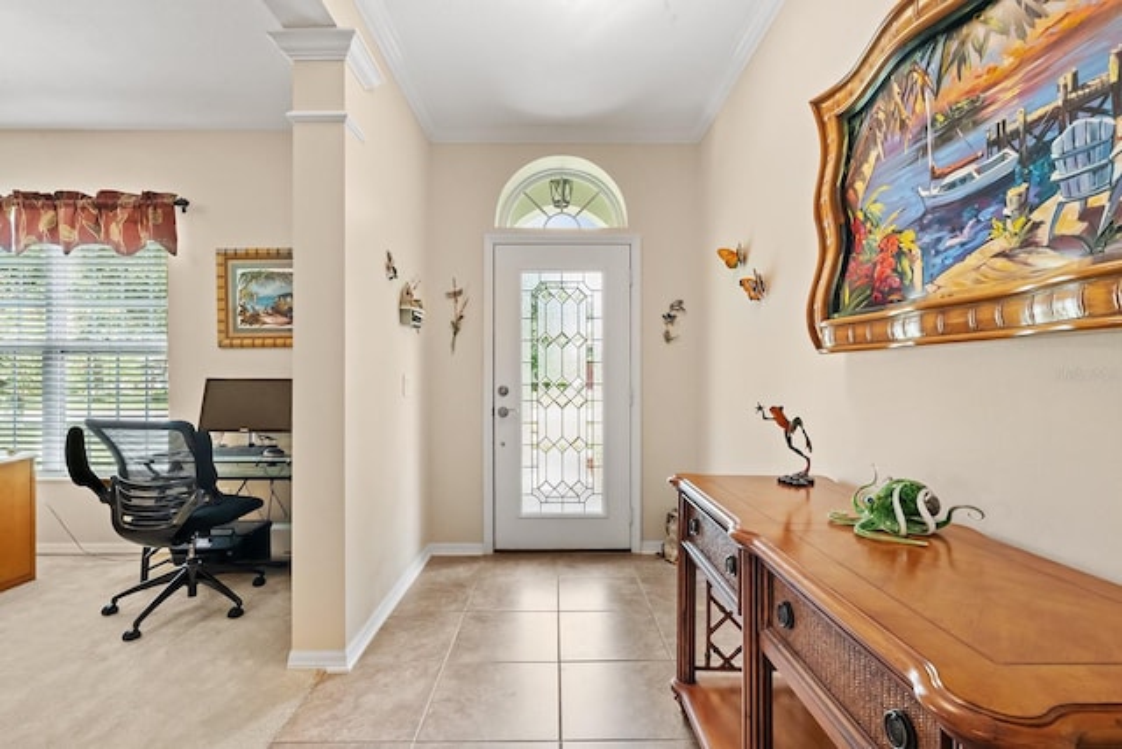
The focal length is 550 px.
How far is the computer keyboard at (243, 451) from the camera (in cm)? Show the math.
Opposite edges: (213, 451), (266, 450)
Real size ≈ 30.6 cm
Apparent size = √((266 − 213)² + (451 − 450)²) = 53 px
Distance from the camera = focal length × real size ÷ apparent size = 550 × 30.6 ÷ 53 = 317.5 cm
